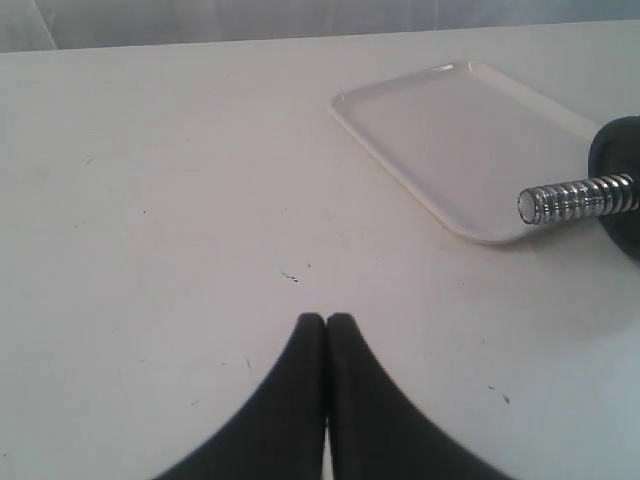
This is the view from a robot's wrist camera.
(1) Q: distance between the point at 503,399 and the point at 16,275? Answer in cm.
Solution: Close to 31.9 centimetres.
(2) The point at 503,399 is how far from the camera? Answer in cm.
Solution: I'd estimate 25.2 centimetres.
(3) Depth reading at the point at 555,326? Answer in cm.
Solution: 28.7 centimetres from the camera.
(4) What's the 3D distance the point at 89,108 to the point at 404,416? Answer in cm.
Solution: It's about 56.7 centimetres.
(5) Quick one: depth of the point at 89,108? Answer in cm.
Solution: Roughly 55.2 centimetres.
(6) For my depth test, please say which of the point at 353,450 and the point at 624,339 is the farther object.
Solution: The more distant is the point at 624,339.
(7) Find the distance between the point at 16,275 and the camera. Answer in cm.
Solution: I'd estimate 34.2 centimetres.
